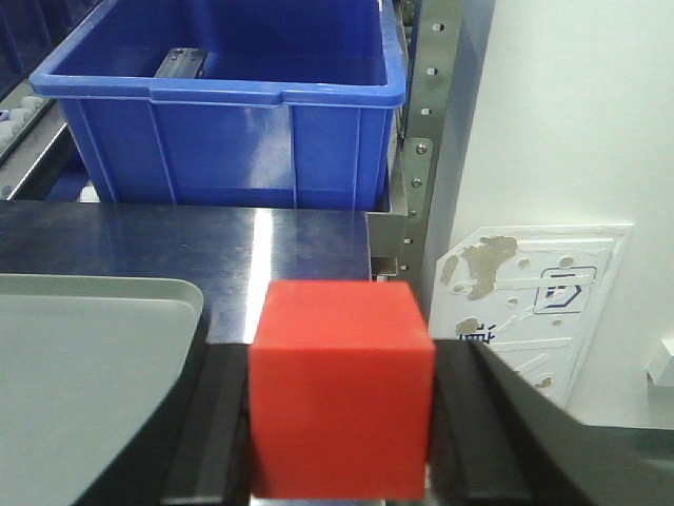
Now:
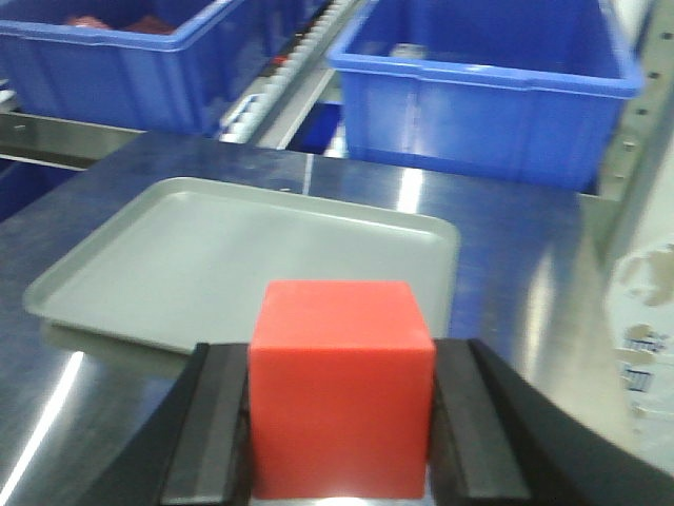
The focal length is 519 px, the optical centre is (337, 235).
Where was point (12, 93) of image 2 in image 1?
out of view
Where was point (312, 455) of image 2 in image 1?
moved
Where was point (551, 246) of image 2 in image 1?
hidden
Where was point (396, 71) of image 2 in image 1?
[121, 94]
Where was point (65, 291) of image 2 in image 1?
out of view
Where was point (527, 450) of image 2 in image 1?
on the gripper
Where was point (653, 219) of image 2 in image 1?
[461, 216]
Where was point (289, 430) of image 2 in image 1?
moved
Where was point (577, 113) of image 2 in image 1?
[345, 126]
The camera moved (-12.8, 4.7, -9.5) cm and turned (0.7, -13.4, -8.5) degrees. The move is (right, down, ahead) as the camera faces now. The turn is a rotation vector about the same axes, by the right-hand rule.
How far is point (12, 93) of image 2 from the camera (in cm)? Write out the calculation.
Same point in image 1: out of view, so can't triangulate
Depth ≈ 83.9 cm
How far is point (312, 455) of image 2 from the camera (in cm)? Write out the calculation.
Same point in image 1: it moved, so can't triangulate
Depth ≈ 9.6 cm
